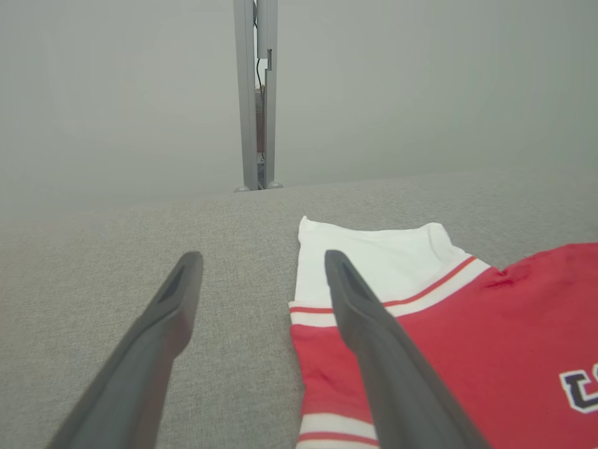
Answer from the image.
### I need to know: is the spot at pixel (283, 229) over 17 centimeters from the camera?
[1] Yes
[2] No
[1]

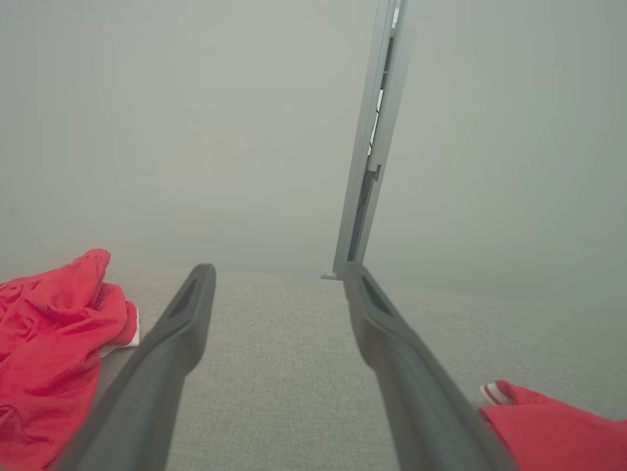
### I need to know: is the spot at pixel (493, 33) over 33 centimeters from the camera?
[1] Yes
[2] No
[1]

